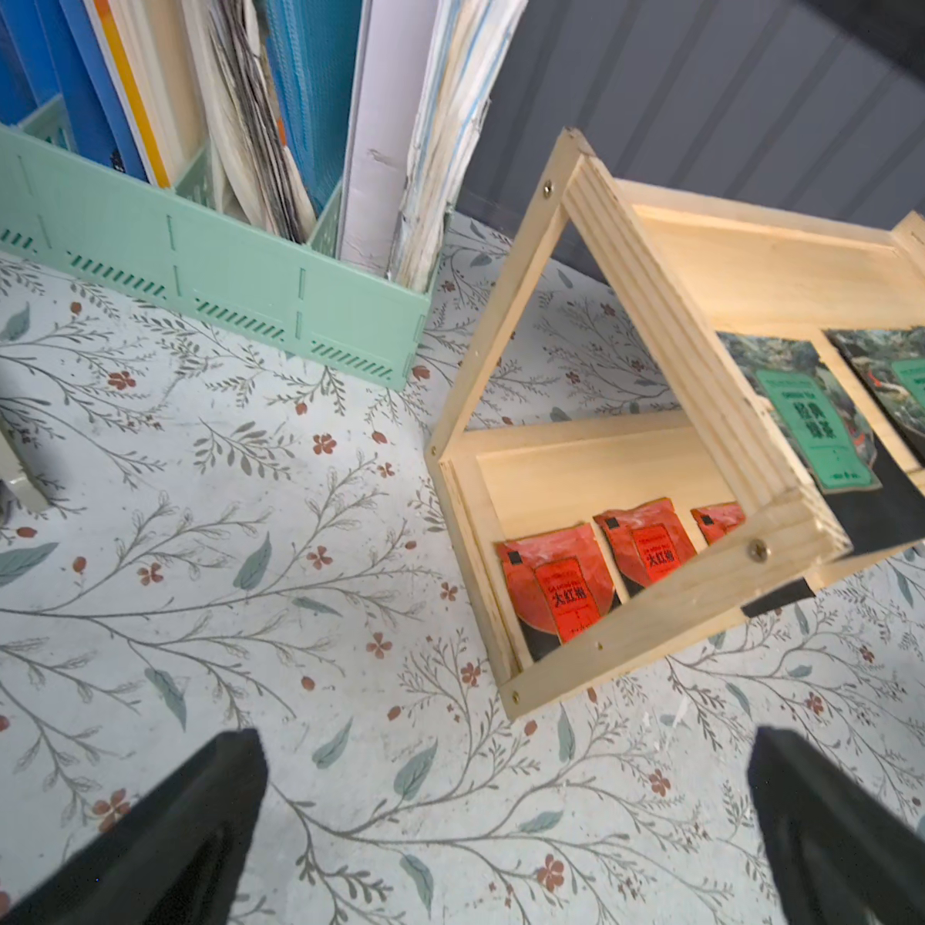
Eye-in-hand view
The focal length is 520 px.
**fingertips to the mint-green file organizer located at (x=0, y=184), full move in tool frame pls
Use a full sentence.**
Move the gripper 29.9 cm left, 8.7 cm up and 28.4 cm forward.

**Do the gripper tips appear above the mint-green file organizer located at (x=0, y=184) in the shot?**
No.

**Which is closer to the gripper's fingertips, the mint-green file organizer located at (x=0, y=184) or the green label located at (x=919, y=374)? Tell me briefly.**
The green label — that one's closer.

